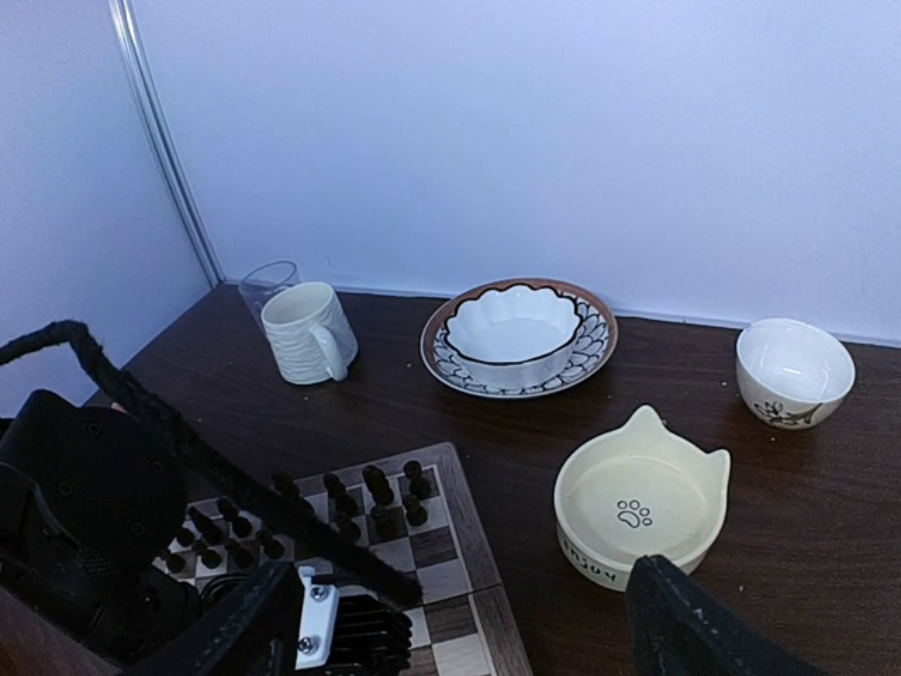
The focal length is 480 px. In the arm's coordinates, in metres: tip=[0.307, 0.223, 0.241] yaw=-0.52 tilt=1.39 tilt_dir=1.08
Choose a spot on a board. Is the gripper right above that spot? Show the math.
Board: at (465, 627)
Spot straight below the gripper: below the image
Error right in the image ≈ -0.036 m
Error up in the image ≈ 0.069 m
Image right, in the arm's axes = (cos(yaw), sin(yaw)) = (cos(-0.52), sin(-0.52)) = (0.868, -0.497)
Image up, in the arm's axes = (-sin(yaw), cos(yaw)) = (0.497, 0.868)
Move = error right * image right + error up * image up = -0.036 * (0.868, -0.497) + 0.069 * (0.497, 0.868) = (0.003, 0.078) m
New position = tip + move = (0.307, 0.223) + (0.003, 0.078) = (0.310, 0.301) m
Length of the move = sqrt(0.003^2 + 0.078^2) = 0.078 m
Lined up (within 0.02 m)? 0.078 >= 0.02, so no
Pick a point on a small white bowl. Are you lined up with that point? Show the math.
Small white bowl: at (796, 372)
Spot straight below the gripper: below the image
Error right in the image ≈ 0.294 m
Error up in the image ≈ 0.248 m
Image right, in the arm's axes = (cos(yaw), sin(yaw)) = (cos(-0.52), sin(-0.52)) = (0.868, -0.497)
Image up, in the arm's axes = (-sin(yaw), cos(yaw)) = (0.497, 0.868)
Move = error right * image right + error up * image up = 0.294 * (0.868, -0.497) + 0.248 * (0.497, 0.868) = (0.378, 0.069) m
New position = tip + move = (0.307, 0.223) + (0.378, 0.069) = (0.685, 0.292) m
Length of the move = sqrt(0.378^2 + 0.069^2) = 0.384 m
Lined up (within 0.02 m)? 0.384 >= 0.02, so no
